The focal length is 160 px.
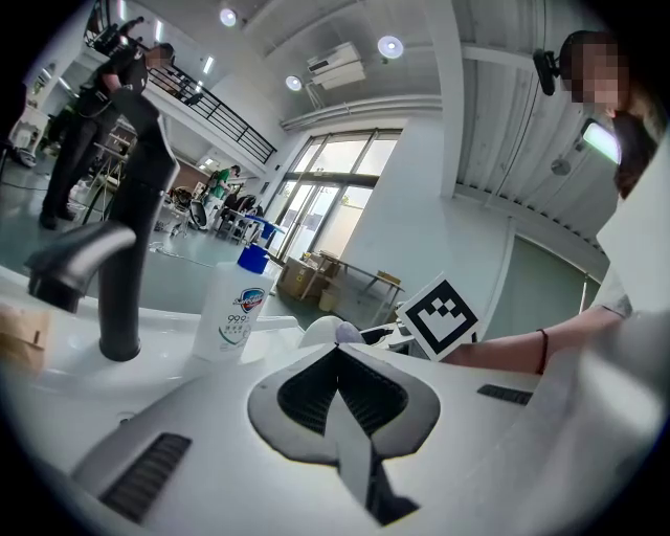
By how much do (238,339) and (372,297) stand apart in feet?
6.982

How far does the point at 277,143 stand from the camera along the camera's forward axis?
188.00 inches

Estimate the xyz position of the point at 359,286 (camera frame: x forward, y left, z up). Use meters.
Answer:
(2.267, -0.336, -0.305)

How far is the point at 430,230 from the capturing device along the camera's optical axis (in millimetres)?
2060

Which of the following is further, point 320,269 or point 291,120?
point 291,120

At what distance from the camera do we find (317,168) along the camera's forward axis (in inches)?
156.89

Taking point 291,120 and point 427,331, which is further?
point 291,120

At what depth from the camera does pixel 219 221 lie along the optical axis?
4.204 m

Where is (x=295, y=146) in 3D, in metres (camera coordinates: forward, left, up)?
(4.339, 1.319, 3.878)

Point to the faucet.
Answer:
[130, 242]

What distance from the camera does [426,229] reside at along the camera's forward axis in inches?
82.21

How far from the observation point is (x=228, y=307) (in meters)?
0.132

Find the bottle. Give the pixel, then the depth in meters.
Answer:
[240,309], 0.142 meters

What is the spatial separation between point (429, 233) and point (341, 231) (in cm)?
165.4

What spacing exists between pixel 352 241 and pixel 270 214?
3087mm

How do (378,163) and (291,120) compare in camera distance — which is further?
(291,120)

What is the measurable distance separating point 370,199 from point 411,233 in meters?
0.974

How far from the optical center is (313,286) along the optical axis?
7.173 ft

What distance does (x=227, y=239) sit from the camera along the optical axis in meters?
3.398
